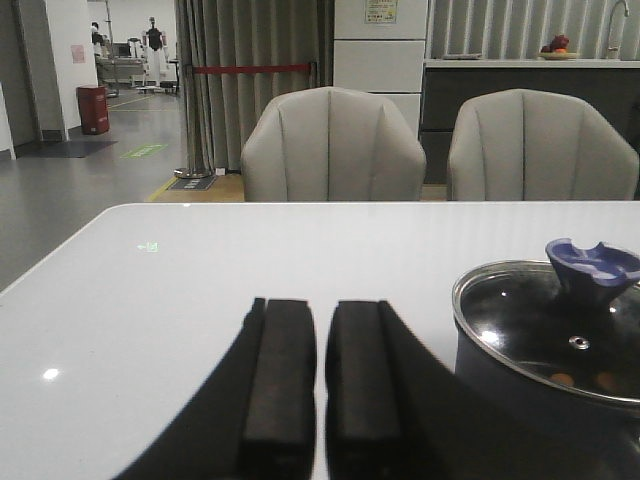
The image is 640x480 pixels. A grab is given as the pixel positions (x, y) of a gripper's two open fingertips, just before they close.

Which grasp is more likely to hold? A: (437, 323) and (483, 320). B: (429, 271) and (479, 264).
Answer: A

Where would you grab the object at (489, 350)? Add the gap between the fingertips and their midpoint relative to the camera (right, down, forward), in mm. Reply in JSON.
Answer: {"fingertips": [[437, 318], [479, 313]], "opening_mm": 29, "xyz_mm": [98, 70, 350]}

